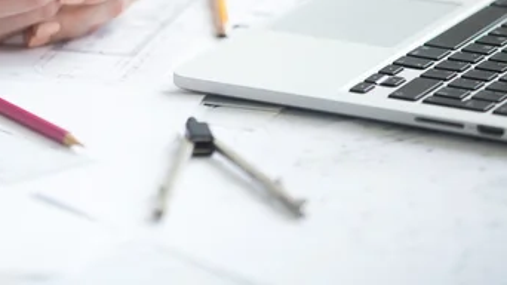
<question>Give me a length estimate for the laptop key at (461, 103). Report lengths in mm.</question>
<answer>around 34 mm</answer>
